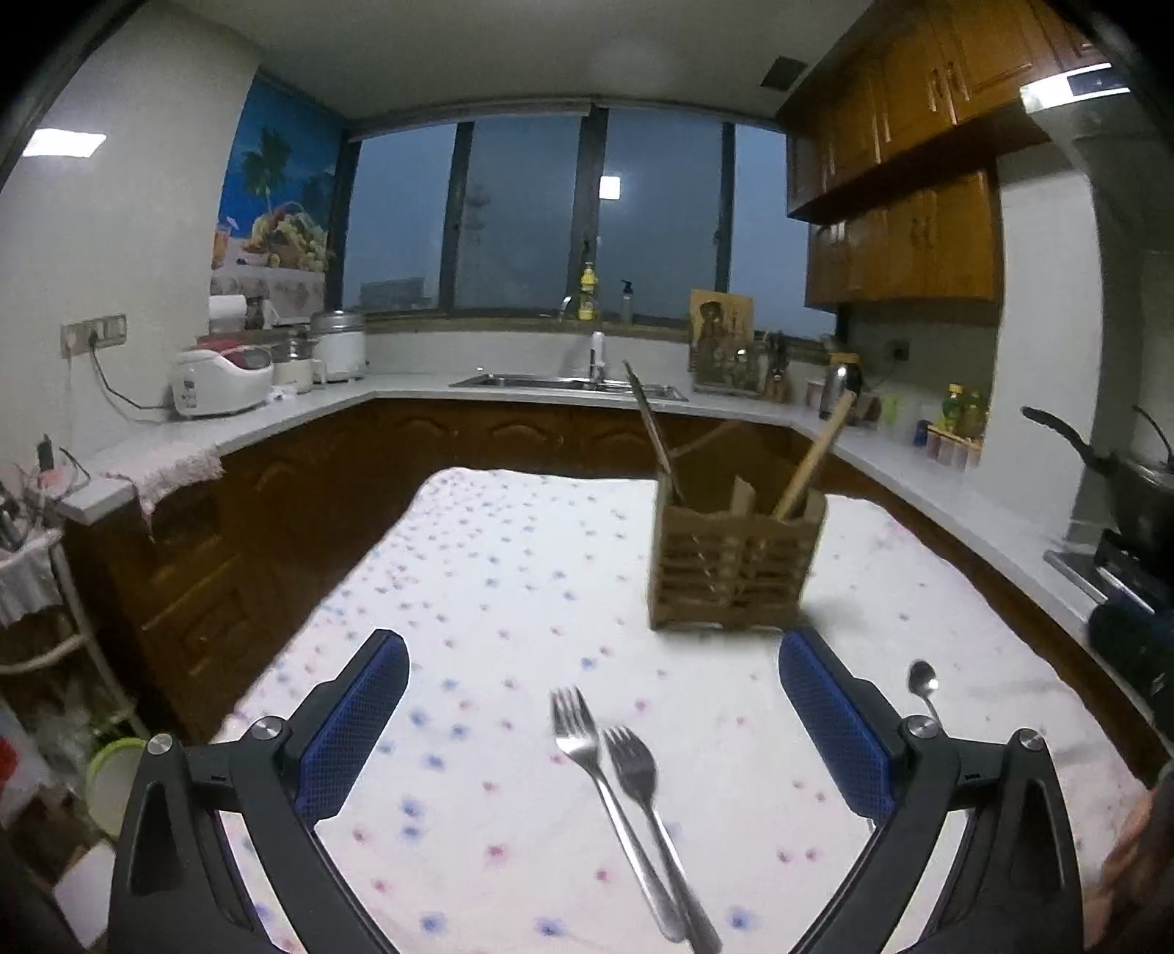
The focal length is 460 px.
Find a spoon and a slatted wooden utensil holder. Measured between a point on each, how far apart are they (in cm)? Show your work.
Spoon: pixel (923, 680), depth ≈ 30.4 cm
Slatted wooden utensil holder: pixel (719, 568), depth ≈ 38.1 cm
Gap across the image ≈ 21.4 cm
Depth gap = 38.1 - 30.4 = 7.7 cm
Distance = √(gap across the image² + depth gap²) = √(21.4² + 7.7²) = 22.7 cm
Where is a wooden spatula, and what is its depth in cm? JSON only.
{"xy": [797, 492], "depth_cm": 39.7}
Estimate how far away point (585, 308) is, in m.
1.814
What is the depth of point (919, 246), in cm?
92.1
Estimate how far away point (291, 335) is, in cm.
126.8
